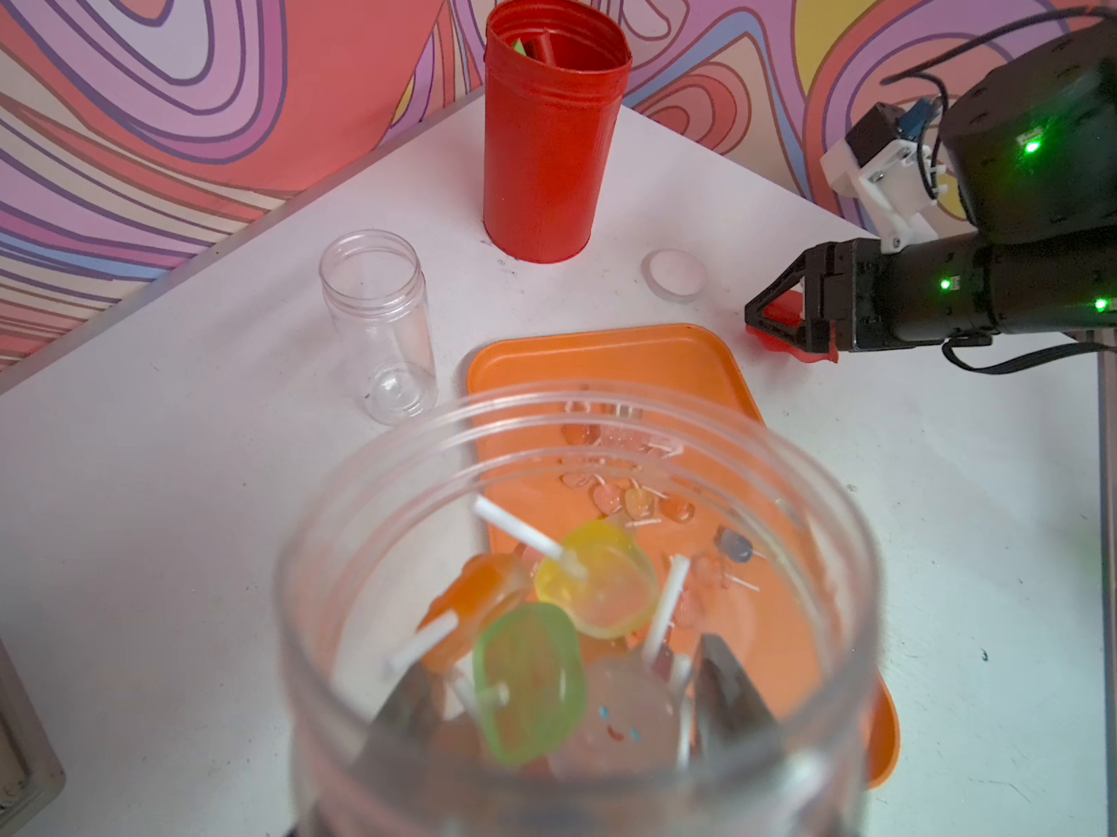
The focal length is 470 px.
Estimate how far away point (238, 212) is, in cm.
42.6
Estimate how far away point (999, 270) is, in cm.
25.4
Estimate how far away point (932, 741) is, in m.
0.280
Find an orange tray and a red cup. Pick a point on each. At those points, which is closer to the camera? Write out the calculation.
Orange tray: pixel (680, 358), depth ~ 39.7 cm
Red cup: pixel (554, 91), depth ~ 32.2 cm
Comparison: 32.2 < 39.7
Closer to the camera: red cup
